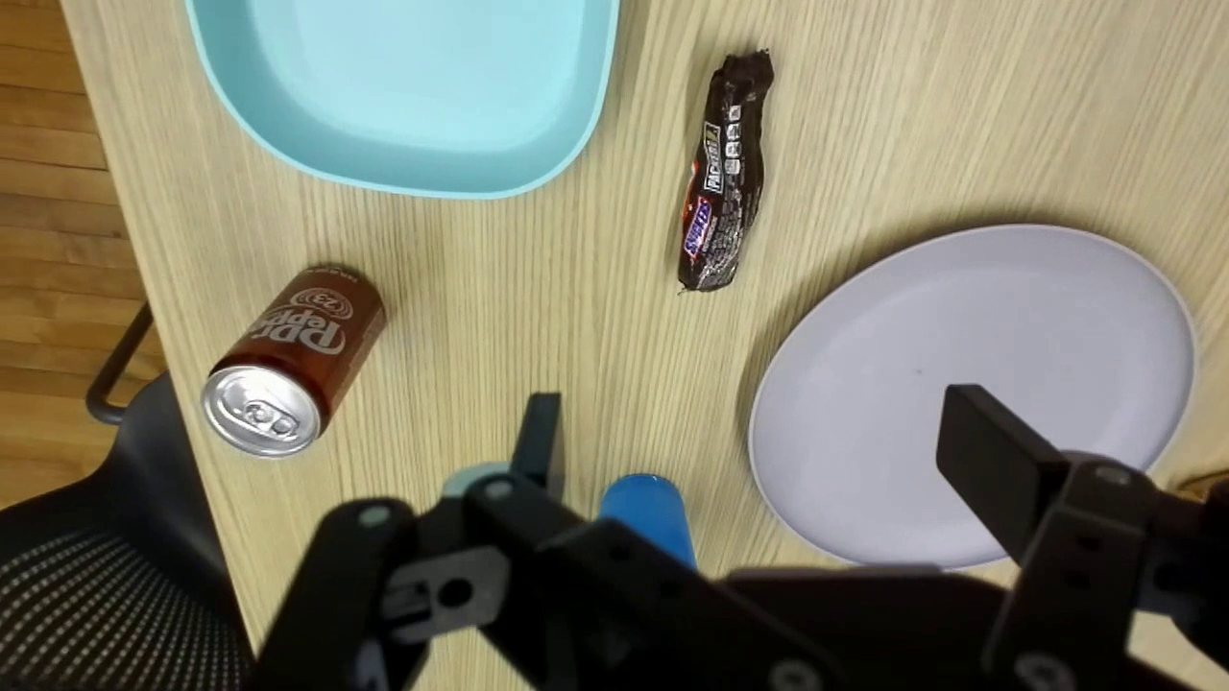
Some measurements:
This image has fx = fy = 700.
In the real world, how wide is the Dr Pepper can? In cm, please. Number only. 5.6
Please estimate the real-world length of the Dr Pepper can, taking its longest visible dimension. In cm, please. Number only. 11.2
